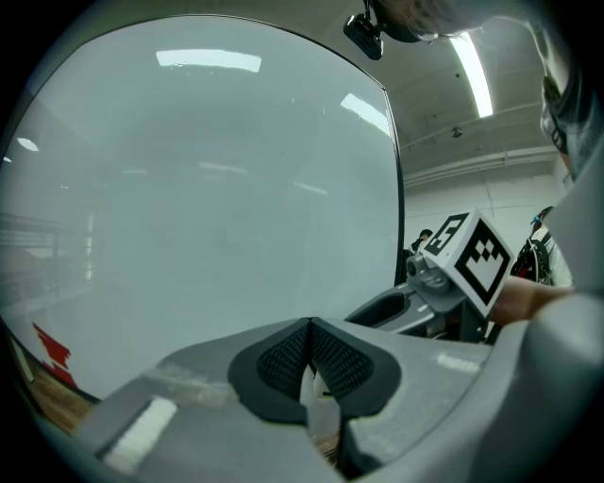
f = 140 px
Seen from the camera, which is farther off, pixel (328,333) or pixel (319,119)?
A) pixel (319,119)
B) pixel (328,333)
A
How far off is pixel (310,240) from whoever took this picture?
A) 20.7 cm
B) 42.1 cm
A
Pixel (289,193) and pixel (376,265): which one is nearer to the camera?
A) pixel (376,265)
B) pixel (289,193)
B
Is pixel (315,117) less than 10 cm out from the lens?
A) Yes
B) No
B
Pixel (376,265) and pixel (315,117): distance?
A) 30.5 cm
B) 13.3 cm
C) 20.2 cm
A
